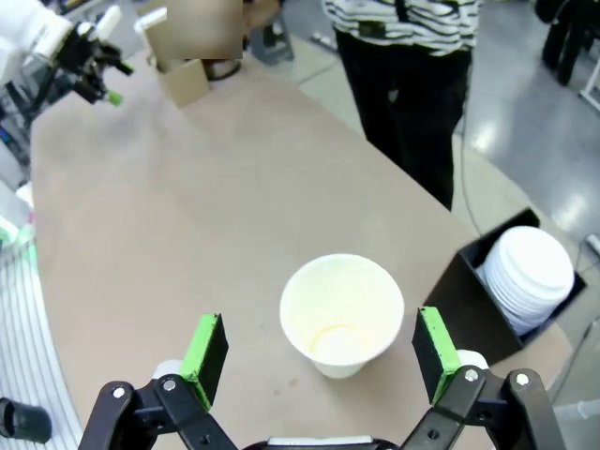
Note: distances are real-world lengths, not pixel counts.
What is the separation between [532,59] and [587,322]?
2304 millimetres

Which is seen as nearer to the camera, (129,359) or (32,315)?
(129,359)

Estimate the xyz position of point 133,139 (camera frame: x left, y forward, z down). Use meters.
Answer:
(0.341, 0.623, -0.189)

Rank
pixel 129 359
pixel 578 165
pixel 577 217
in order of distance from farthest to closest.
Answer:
pixel 578 165 → pixel 577 217 → pixel 129 359

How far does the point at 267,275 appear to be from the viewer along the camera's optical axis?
1.449 feet

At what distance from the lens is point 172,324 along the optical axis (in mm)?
416

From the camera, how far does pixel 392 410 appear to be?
0.338 metres

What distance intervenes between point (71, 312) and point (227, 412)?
294 millimetres

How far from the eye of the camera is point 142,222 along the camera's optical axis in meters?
0.508

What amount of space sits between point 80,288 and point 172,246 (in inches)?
6.86

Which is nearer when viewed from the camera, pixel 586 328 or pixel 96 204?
pixel 96 204

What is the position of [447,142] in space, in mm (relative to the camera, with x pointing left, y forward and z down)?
(-336, 714, -206)

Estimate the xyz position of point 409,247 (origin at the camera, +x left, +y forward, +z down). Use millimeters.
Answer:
(-147, 446, 20)

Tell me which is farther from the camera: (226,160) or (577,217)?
(577,217)

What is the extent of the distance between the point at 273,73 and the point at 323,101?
4.856ft

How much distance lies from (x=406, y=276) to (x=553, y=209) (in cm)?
159.0

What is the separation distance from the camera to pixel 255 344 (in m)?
0.395

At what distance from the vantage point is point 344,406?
1.138 ft

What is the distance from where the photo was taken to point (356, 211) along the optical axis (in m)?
0.483

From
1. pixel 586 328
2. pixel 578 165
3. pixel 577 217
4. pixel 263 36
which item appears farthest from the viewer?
pixel 263 36

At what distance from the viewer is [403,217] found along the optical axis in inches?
18.55

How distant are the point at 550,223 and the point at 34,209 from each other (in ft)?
6.644

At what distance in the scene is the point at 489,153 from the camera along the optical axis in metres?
1.682
